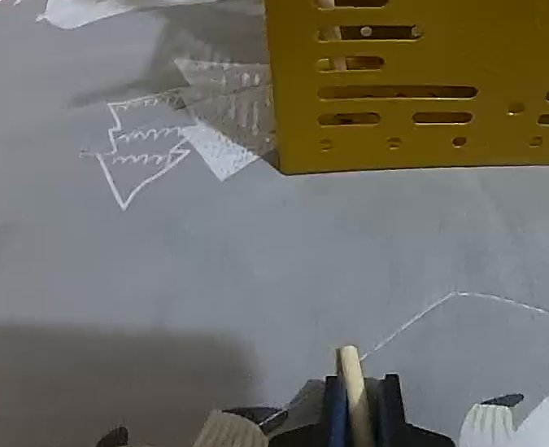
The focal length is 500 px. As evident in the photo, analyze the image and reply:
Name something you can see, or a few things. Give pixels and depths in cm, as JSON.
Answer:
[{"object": "bench", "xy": [35, 256], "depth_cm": 15.9}]

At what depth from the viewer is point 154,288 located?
14.7 cm

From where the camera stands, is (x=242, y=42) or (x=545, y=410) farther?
(x=242, y=42)

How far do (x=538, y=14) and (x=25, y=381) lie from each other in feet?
0.598

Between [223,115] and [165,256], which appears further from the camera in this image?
[223,115]

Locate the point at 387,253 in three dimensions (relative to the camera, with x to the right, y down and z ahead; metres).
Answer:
(0.033, 0.009, 0.147)

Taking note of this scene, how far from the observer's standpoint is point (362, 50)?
0.136 metres

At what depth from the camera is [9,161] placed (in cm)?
19.1

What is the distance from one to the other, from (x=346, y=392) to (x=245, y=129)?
0.351ft

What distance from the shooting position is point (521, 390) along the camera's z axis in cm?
11.4

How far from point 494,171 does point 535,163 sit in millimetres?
17

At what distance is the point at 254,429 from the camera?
0.386 ft

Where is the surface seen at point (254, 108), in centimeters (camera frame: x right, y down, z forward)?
(-0.9, -4.5, 19.3)

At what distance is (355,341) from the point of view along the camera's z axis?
13.0 centimetres

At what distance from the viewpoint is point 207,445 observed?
4.57 inches

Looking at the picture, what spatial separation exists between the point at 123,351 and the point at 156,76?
0.414 ft

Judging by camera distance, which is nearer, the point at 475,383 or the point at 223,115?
the point at 475,383

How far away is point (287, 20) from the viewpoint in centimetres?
13.0
